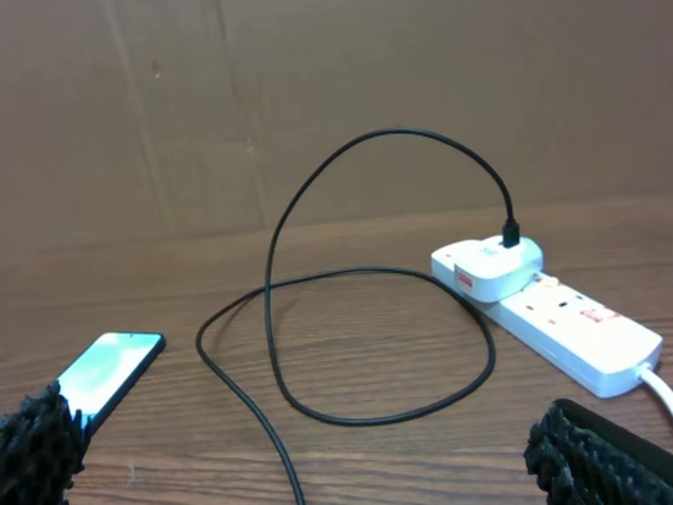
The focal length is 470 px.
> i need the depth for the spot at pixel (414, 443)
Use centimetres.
30.5
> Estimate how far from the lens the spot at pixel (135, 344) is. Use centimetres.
43.3
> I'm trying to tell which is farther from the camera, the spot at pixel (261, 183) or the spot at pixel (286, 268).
spot at pixel (261, 183)
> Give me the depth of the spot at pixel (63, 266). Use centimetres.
64.1
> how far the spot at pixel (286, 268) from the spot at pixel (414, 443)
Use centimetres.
28.0
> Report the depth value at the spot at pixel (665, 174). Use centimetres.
57.6
